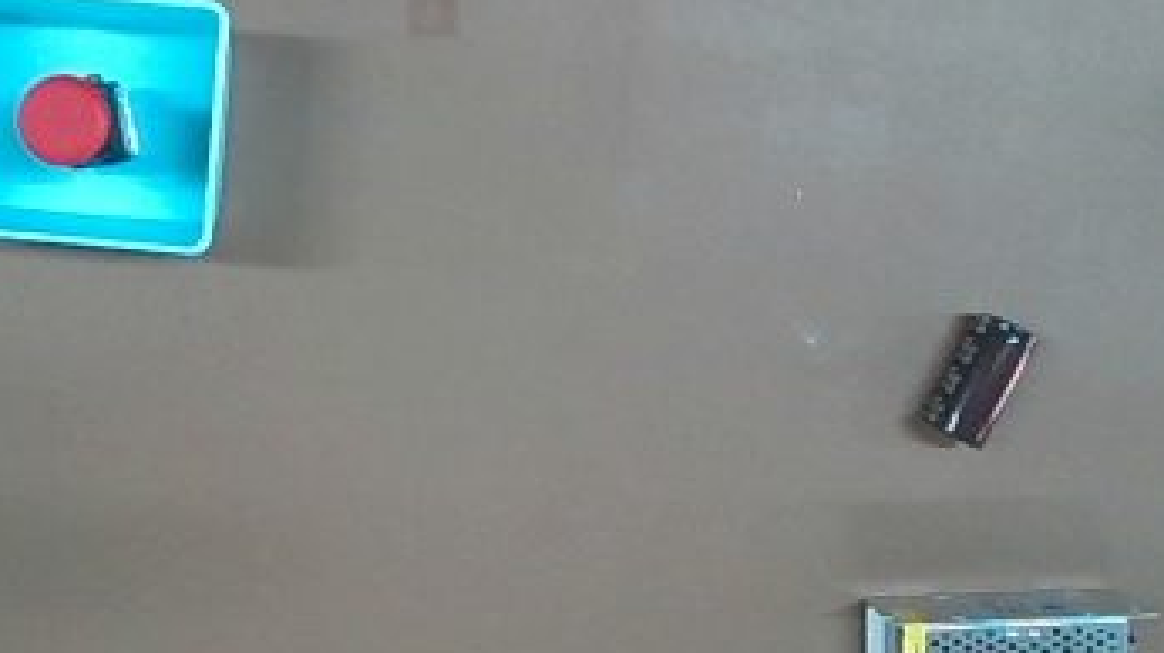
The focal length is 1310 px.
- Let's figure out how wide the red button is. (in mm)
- 39 mm wide.
